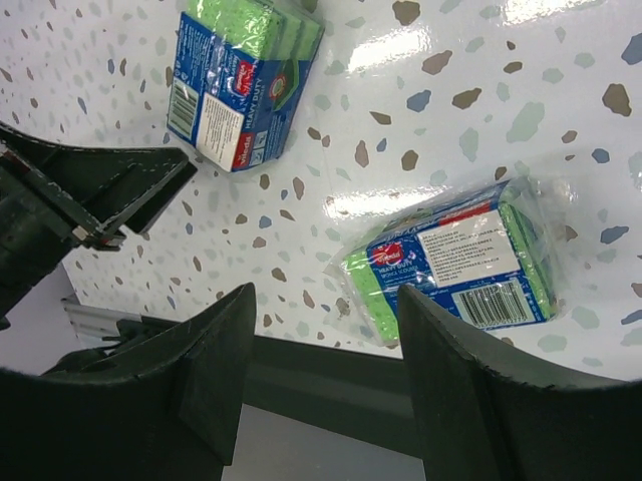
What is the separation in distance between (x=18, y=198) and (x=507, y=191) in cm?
31.9

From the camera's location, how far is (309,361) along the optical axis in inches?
16.96

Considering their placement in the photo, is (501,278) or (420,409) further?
(501,278)

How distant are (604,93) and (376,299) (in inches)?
7.13

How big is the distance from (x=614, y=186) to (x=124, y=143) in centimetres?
48.4

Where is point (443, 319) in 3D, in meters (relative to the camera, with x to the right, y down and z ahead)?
(0.031, 0.020, 0.107)

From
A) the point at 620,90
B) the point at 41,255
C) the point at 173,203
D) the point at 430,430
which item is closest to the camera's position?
the point at 430,430

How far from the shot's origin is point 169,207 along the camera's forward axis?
1.536 feet

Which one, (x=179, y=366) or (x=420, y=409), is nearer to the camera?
(x=179, y=366)

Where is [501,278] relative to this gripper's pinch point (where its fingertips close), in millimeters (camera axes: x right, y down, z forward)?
(99, 0, 73)

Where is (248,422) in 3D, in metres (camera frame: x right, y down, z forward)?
(-0.111, 0.241, 0.538)

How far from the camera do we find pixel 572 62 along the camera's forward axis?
0.220 meters

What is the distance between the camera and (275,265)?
407 mm

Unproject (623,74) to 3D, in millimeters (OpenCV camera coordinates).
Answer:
(159, -93, 211)

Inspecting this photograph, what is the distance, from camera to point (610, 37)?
20.8 centimetres

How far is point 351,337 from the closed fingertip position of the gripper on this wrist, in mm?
250

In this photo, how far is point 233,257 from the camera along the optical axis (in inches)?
17.20

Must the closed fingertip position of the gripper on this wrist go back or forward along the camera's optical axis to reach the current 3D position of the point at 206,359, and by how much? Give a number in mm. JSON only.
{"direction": "back", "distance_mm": 59}

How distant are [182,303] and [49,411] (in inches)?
20.19

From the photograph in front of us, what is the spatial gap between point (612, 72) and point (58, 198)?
1.133 feet

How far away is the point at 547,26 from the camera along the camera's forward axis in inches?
8.69

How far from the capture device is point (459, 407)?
8.0 centimetres

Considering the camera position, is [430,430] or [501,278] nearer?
[430,430]

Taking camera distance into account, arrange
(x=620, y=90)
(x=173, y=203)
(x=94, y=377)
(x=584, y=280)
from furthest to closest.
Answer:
(x=173, y=203) → (x=584, y=280) → (x=620, y=90) → (x=94, y=377)

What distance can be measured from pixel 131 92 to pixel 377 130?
0.296 metres

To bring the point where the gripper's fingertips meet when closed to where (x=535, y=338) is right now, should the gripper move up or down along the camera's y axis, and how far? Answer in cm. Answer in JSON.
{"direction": "down", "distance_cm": 5.0}

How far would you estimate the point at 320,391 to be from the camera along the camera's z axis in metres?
0.435
